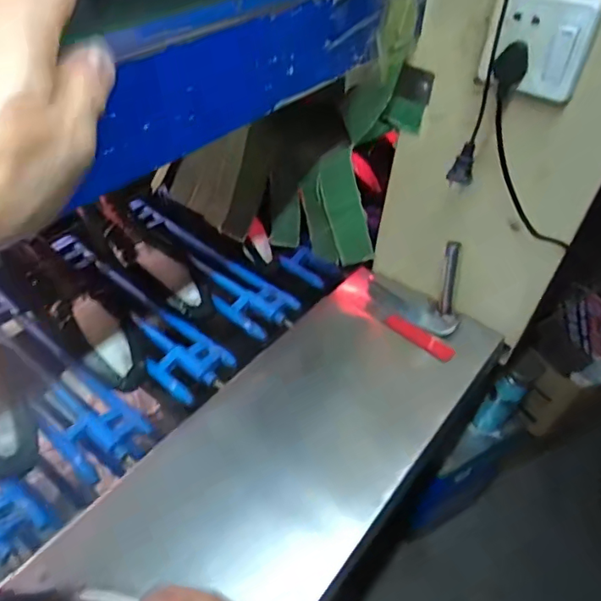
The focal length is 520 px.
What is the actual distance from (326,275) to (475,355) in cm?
27.4

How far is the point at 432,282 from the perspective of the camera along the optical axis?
742 millimetres

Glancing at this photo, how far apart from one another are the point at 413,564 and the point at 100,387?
0.957 meters

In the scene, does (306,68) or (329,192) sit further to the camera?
(329,192)

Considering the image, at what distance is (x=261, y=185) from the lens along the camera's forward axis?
82.0 cm

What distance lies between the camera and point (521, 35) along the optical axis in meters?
0.510

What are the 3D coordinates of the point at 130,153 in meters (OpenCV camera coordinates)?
(-0.107, -0.093, 0.330)

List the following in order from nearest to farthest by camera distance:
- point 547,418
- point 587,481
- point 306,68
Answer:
point 306,68 < point 547,418 < point 587,481

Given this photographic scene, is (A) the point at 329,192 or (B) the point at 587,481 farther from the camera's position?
(B) the point at 587,481

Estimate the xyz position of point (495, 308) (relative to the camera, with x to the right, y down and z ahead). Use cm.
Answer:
(28.1, 1.2, 75.0)

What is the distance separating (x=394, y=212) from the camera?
76.2 cm

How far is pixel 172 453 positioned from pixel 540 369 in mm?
864

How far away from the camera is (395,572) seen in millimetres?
1232

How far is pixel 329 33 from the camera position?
1.462 feet

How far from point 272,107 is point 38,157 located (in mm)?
291

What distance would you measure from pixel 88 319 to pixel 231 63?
1.437 ft

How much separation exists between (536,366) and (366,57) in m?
0.890

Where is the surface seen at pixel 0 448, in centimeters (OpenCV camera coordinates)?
(-33.7, 16.6, 58.6)

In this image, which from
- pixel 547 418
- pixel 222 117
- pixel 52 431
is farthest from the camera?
pixel 547 418

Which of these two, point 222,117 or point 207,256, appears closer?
point 222,117

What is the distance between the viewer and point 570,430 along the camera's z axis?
1259 mm

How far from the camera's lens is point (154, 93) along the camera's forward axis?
0.330 m

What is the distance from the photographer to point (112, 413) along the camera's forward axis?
2.160ft
